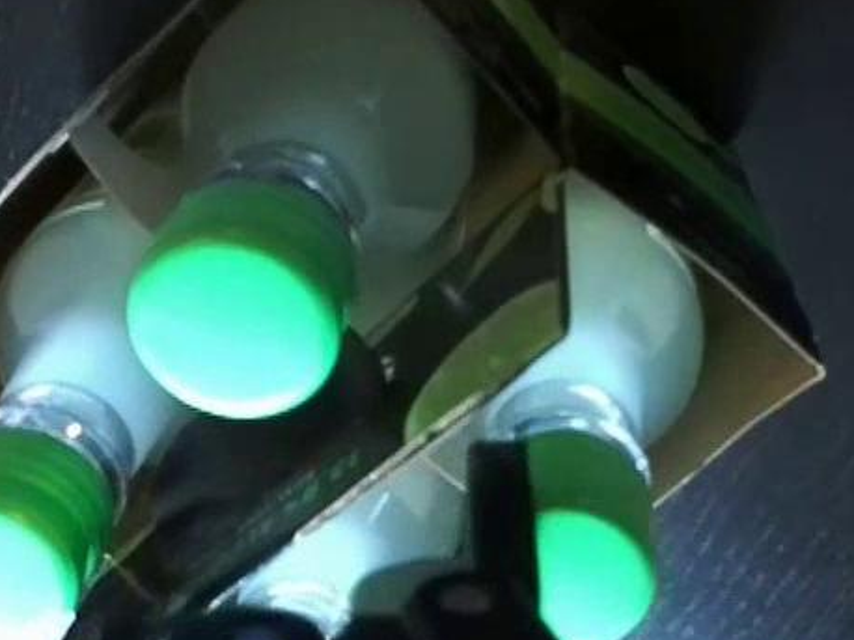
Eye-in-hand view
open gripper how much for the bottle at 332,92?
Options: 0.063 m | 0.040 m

0.040 m

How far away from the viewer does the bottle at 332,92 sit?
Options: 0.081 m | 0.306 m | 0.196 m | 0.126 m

0.196 m

